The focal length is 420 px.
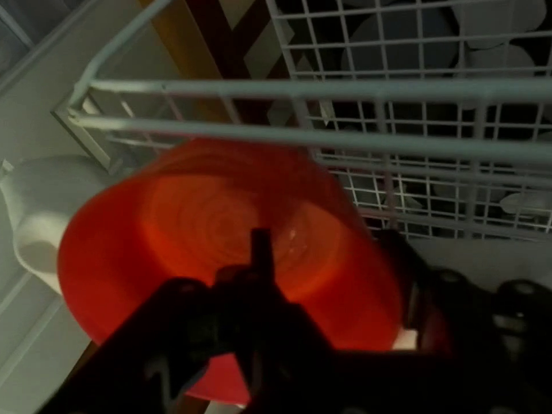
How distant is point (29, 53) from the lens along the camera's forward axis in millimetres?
1160

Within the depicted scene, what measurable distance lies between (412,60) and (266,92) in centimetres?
26.4

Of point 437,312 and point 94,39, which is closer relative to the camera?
point 437,312

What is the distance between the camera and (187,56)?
1.545 feet

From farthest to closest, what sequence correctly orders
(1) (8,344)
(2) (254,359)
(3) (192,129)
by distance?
(1) (8,344) > (3) (192,129) > (2) (254,359)

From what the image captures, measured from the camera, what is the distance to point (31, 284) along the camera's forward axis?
1161mm

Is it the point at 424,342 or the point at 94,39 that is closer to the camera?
the point at 424,342

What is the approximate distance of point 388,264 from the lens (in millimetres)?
157

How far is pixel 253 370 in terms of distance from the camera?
106mm

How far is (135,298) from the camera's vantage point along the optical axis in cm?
19.5

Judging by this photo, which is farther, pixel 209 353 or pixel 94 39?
pixel 94 39

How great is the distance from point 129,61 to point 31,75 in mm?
283

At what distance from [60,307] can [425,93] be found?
4.476 feet

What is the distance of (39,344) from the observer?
120.9 centimetres

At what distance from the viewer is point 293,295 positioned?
0.203 metres

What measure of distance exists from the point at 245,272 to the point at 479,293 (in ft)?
0.217

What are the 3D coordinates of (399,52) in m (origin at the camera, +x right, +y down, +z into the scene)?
(0.102, -0.129, 0.360)

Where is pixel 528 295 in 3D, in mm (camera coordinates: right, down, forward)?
(68, 24, 120)

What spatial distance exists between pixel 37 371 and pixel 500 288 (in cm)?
142.4

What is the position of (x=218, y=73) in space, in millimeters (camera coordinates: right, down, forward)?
(-66, -151, 476)

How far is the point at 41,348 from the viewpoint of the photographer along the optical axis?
121.5 centimetres

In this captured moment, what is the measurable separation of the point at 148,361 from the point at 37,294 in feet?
4.255

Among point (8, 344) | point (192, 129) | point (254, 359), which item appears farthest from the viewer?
point (8, 344)
